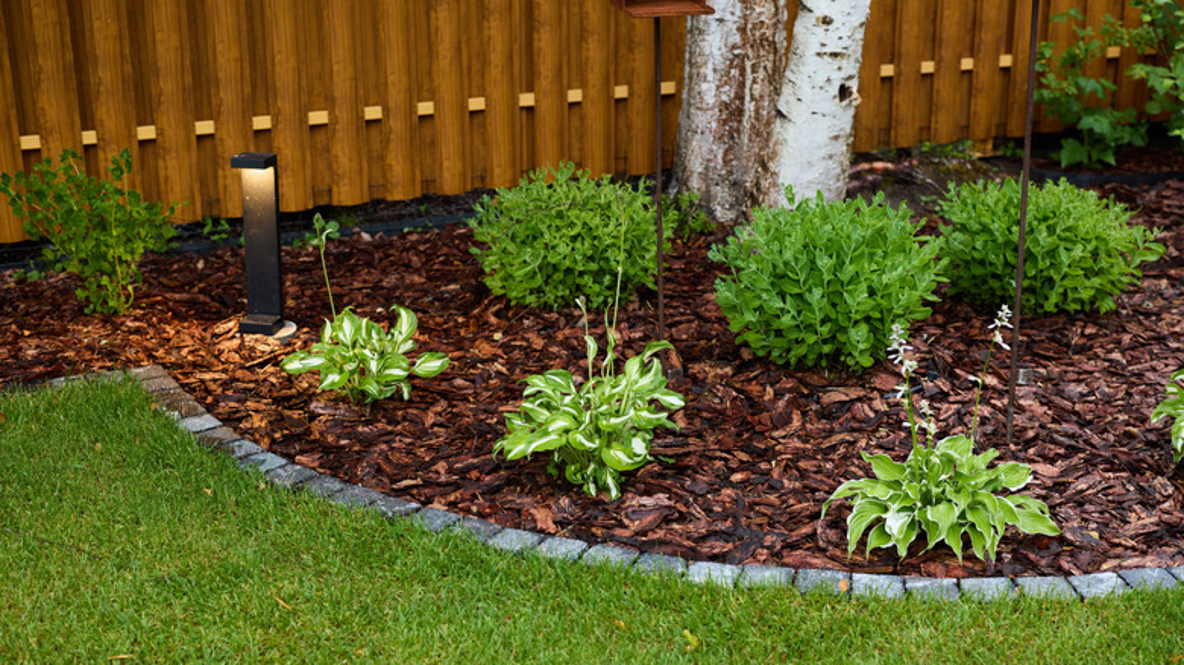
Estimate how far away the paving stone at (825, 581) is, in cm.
340.4
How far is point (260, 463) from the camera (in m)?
4.12
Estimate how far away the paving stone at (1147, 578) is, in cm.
339.6
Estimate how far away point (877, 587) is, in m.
3.39
